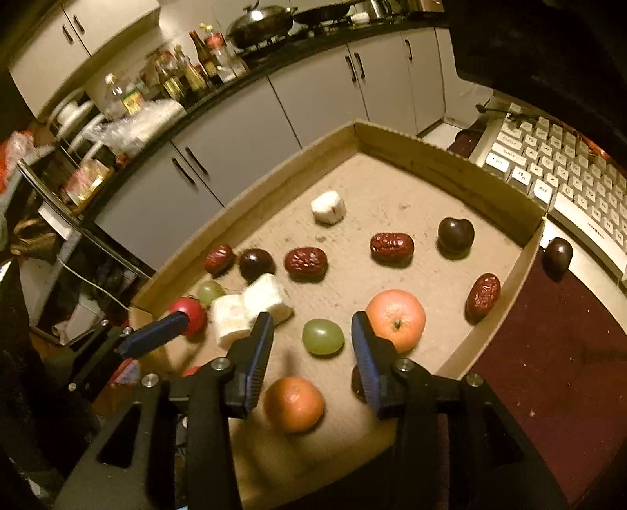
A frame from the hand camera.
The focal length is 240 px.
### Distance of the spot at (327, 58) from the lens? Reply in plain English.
About 67.0 cm.

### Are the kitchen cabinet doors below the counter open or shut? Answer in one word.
Shut

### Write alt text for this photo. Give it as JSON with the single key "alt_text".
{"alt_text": "Two black gripper fingers over a cardboard tray of assorted small fruits and white pieces, with a keyboard to the right and a kitchen counter behind."}

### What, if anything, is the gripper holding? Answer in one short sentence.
The gripper doesn't appear to be holding anything.

